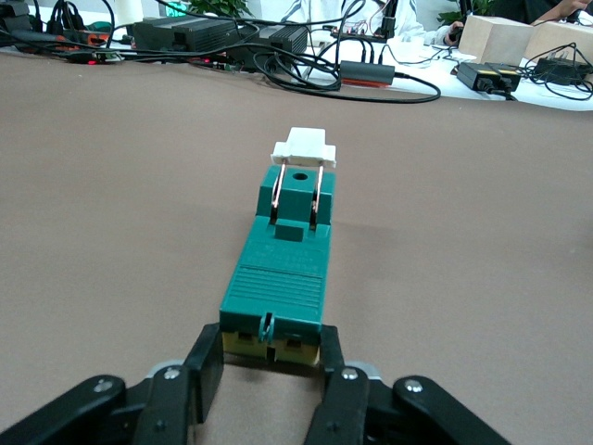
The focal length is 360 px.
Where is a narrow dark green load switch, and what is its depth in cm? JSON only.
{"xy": [272, 303], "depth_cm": 15.1}
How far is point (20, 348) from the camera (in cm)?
15.9
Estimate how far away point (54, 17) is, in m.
0.69
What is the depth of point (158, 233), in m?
0.23
